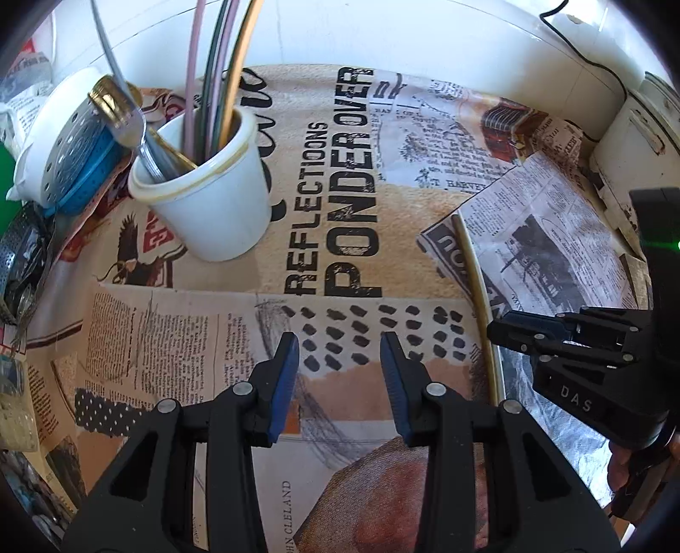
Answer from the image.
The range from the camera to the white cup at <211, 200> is 132 millimetres.
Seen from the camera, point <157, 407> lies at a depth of 61 millimetres.
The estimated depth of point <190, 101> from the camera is 132 millimetres.
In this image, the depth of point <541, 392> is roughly 87 millimetres.
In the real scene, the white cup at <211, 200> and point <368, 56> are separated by 271 millimetres, point to point.
